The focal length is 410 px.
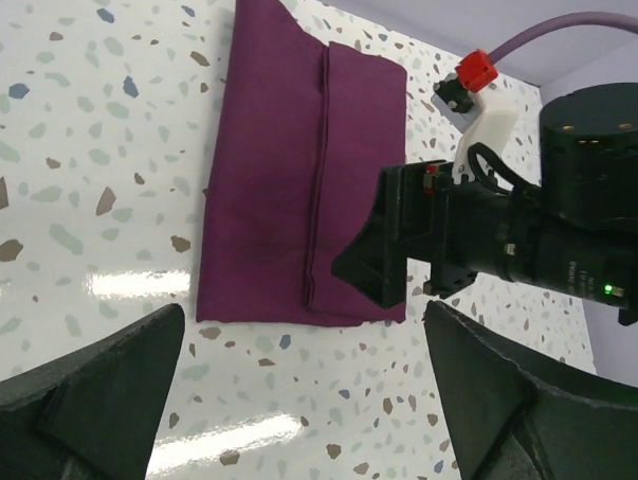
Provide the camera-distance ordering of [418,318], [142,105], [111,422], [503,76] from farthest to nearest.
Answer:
[503,76]
[418,318]
[142,105]
[111,422]

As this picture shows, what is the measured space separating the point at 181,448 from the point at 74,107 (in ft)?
1.031

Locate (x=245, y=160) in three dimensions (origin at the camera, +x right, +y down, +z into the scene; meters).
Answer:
(-0.072, -0.079, 0.411)

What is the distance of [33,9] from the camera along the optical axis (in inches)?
14.35

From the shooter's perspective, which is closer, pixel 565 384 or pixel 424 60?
pixel 565 384

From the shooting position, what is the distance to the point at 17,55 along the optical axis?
351 millimetres

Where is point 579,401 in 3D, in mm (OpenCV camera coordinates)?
(40, 24, 61)

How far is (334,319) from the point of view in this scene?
448 millimetres

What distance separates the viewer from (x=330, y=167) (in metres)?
0.466

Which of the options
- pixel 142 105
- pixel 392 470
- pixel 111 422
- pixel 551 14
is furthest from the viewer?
pixel 551 14

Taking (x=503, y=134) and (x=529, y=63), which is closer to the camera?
(x=503, y=134)

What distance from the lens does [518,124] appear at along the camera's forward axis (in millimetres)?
779

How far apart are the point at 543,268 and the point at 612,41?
753 millimetres

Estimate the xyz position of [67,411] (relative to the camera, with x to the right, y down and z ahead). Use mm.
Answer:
(-49, 33, 80)

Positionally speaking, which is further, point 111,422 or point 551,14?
point 551,14

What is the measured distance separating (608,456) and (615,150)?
17.0 centimetres

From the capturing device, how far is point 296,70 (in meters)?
0.466

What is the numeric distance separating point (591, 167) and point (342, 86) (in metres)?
0.358

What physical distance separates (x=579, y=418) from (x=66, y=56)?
0.452m

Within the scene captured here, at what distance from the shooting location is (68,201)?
350mm

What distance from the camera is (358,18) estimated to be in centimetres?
59.2

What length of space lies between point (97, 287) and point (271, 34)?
30.9 cm

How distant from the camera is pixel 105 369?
0.094 metres
